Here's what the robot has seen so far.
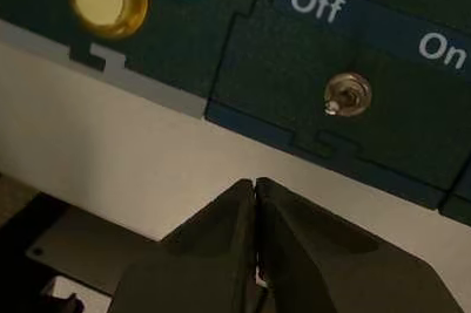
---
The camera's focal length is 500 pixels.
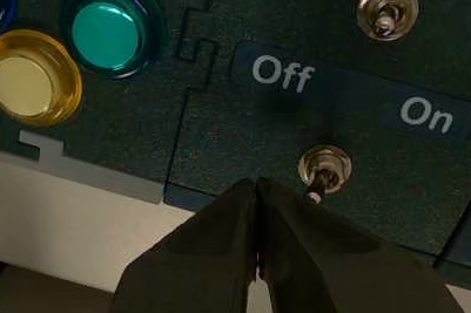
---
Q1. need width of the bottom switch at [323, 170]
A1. 1.7 cm

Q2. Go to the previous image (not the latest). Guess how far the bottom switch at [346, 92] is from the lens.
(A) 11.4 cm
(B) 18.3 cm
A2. B

